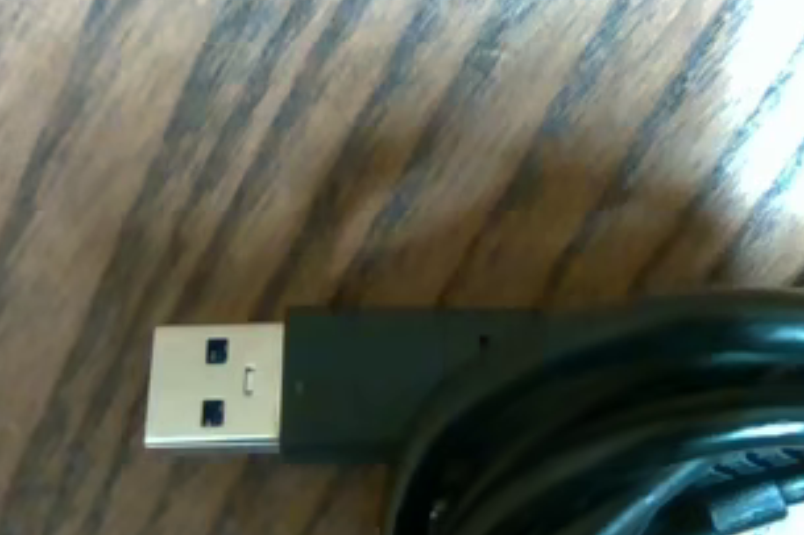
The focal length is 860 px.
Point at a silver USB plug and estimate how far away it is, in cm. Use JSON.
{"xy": [214, 372], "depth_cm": 8.6}
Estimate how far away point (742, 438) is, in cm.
7.1
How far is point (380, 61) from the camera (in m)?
0.079
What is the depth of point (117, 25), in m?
0.078
